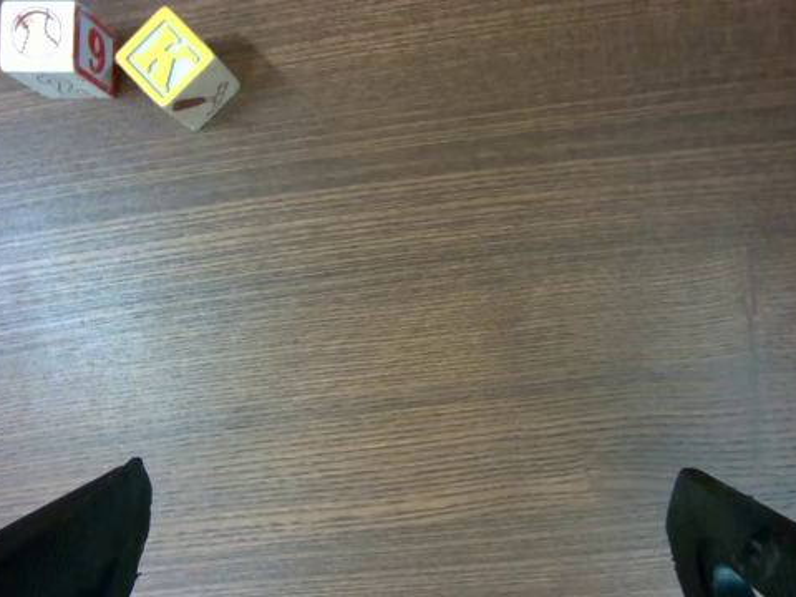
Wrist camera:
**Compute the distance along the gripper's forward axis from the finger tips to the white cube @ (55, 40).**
0.164 meters

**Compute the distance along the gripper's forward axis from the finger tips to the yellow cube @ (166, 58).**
0.159 meters

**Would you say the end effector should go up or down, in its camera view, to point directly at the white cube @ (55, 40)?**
up

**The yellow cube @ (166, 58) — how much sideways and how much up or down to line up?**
left 0.097 meters / up 0.069 meters

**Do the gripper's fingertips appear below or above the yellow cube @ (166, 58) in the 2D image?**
below

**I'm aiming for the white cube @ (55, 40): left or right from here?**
left

